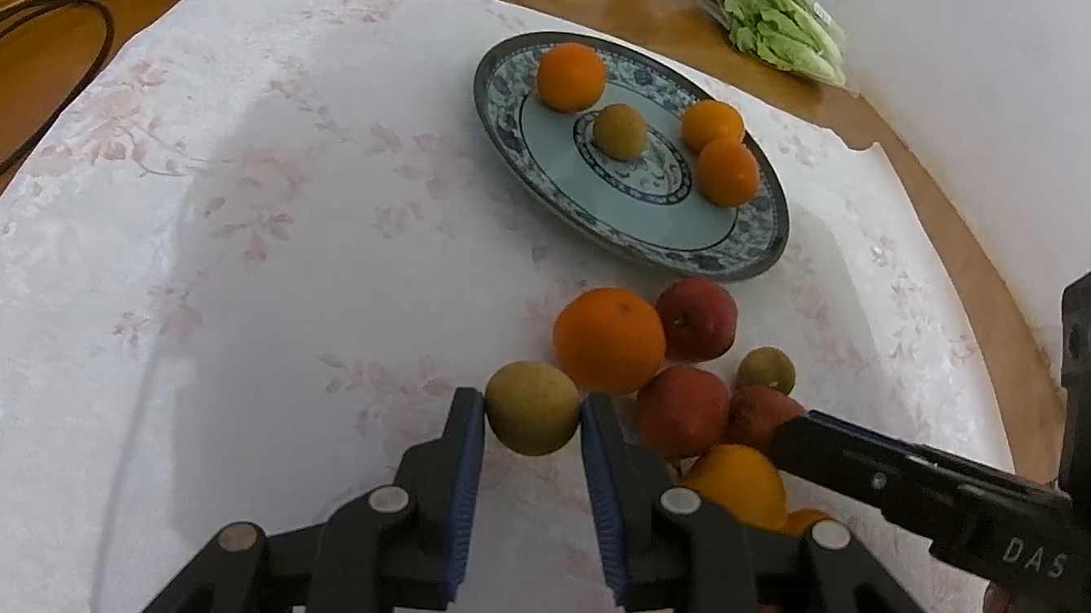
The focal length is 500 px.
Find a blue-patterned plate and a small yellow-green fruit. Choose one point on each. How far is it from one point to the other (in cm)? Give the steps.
Blue-patterned plate: pixel (745, 258), depth: about 21.8 cm
Small yellow-green fruit: pixel (532, 409), depth: about 11.6 cm
Difference across the image: about 10.8 cm
Depth difference = 21.8 - 11.6 = 10.2 cm
Total distance = sqrt(difference across the image^2 + depth difference^2) = sqrt(10.8^2 + 10.2^2) = 14.9 cm
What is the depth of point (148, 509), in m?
0.10
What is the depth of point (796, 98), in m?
0.44
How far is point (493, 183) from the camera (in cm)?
20.5
